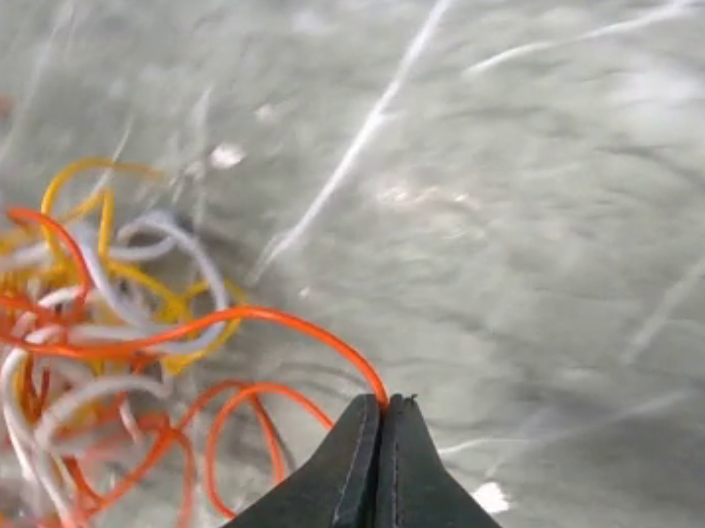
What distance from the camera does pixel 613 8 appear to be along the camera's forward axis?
150 millimetres

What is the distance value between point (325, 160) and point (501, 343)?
59mm

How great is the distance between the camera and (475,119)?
16.6cm

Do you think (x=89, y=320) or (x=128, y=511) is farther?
(x=128, y=511)

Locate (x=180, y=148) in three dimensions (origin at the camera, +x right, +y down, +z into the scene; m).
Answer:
(-0.043, -0.028, 0.199)

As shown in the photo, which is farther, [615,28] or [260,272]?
[260,272]

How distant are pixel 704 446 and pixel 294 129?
0.117 m

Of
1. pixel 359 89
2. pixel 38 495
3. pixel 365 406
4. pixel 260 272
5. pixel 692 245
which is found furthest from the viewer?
pixel 38 495

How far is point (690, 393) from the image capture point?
16.1 centimetres

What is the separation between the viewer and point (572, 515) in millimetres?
179

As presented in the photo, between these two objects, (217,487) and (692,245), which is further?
(217,487)

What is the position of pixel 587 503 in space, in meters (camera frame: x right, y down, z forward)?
(0.056, 0.057, 0.177)

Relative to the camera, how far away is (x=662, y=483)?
0.552 feet

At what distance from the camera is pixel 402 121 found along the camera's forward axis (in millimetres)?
173

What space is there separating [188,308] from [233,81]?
60 millimetres

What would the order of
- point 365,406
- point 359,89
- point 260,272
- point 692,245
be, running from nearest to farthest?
1. point 365,406
2. point 692,245
3. point 359,89
4. point 260,272

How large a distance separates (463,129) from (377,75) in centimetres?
2.3

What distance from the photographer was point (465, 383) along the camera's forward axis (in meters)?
0.182

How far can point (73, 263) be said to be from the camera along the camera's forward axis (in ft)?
0.684

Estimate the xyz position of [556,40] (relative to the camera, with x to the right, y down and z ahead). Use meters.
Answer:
(0.041, -0.045, 0.156)

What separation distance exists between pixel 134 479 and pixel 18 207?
0.084 meters

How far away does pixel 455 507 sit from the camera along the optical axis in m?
0.088

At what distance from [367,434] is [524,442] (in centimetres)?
7.5
